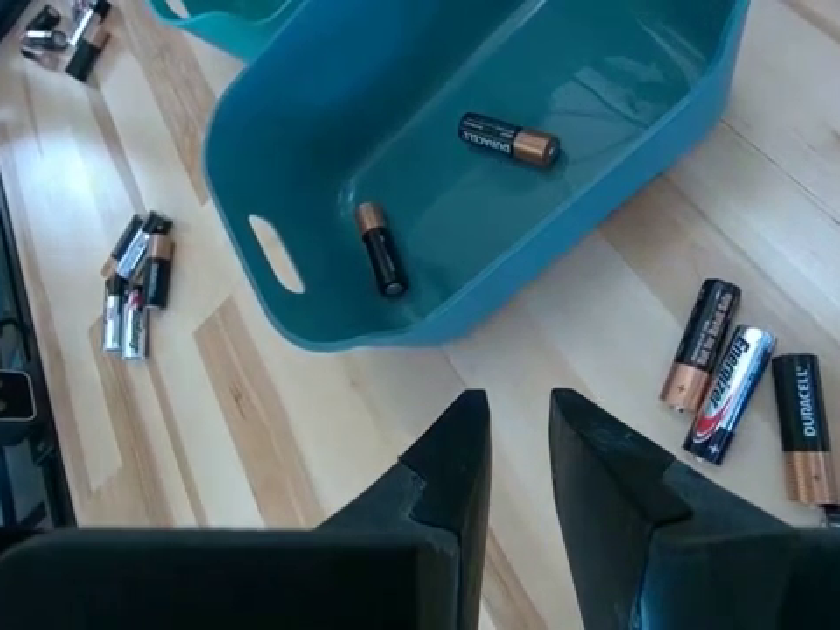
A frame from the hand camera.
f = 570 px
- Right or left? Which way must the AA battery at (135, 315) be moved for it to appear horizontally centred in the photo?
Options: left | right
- right
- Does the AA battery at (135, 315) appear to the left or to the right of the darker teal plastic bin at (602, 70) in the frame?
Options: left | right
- left
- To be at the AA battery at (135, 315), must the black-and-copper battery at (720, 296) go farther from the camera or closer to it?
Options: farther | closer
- farther
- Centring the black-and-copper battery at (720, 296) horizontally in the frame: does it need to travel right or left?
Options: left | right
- left
